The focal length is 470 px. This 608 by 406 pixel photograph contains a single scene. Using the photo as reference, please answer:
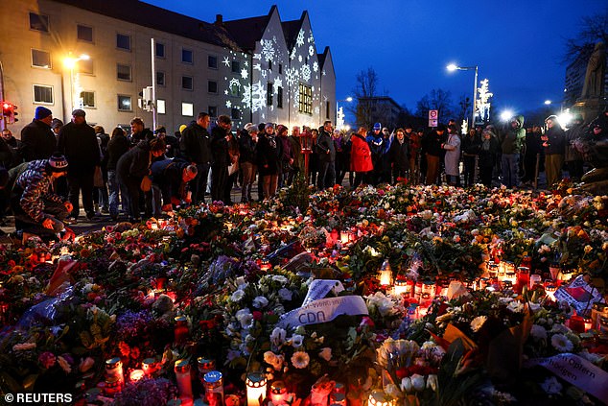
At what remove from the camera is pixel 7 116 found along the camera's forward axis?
1359 centimetres

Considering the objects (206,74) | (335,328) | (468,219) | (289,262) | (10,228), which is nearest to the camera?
(335,328)

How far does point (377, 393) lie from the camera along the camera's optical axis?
2162 millimetres

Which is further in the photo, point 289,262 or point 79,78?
point 79,78

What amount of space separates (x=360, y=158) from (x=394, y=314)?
33.6 ft

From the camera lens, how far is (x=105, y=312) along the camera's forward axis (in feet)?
9.52

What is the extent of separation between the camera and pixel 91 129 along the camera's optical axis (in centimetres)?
854

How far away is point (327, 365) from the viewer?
2.54 meters

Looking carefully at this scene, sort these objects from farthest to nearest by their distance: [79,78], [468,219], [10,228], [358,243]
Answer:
1. [79,78]
2. [10,228]
3. [468,219]
4. [358,243]

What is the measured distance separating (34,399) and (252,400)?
1.04 metres

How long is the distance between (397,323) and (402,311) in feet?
0.41

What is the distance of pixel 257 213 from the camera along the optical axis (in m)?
7.51

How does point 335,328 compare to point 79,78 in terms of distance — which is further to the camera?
point 79,78

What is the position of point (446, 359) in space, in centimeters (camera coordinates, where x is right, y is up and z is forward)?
(66, -73, 220)

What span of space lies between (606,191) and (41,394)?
24.2ft

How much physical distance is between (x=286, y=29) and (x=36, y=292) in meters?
47.4

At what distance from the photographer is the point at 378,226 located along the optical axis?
6.39 meters

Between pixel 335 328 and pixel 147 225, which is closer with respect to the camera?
pixel 335 328

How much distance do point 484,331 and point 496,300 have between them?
1.53 feet

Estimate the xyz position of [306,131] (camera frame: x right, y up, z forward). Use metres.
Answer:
(0.07, 1.97, 13.18)

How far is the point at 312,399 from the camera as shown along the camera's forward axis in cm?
239

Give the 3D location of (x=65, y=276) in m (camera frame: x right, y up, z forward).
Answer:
(-1.92, -0.60, 3.83)

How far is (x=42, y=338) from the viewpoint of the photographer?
8.35 feet
